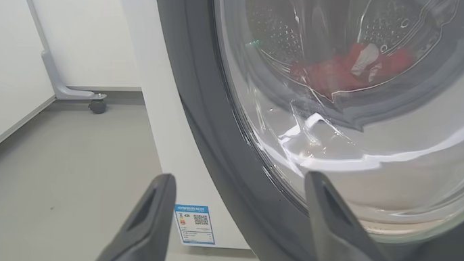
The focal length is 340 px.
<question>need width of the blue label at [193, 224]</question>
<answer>6.1 cm</answer>
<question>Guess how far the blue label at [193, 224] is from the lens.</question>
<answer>57.6 cm</answer>
